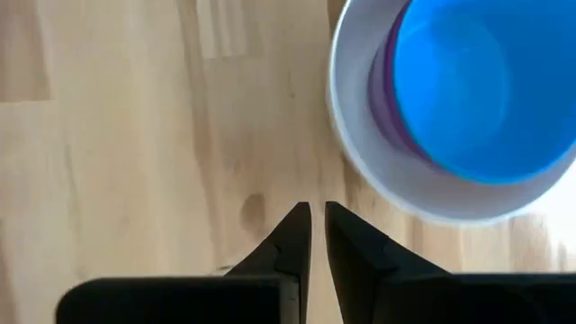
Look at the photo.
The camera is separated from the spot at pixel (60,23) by 0.18 meters.
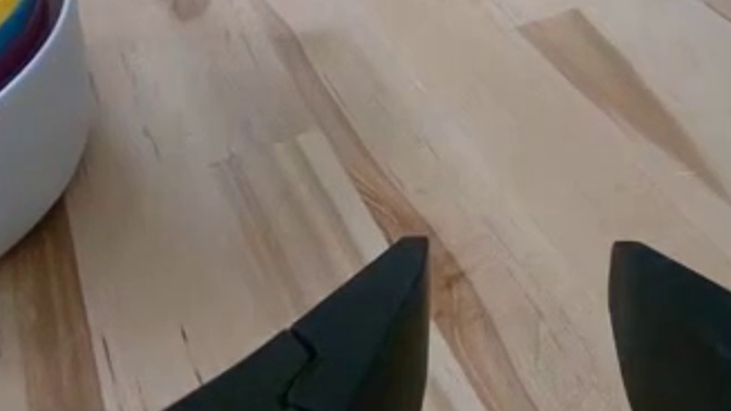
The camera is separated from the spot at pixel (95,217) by 0.25 meters.
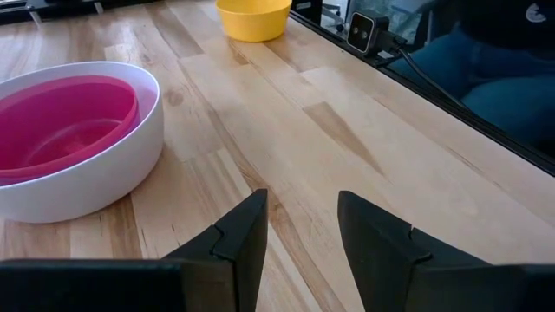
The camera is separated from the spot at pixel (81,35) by 0.46 meters.
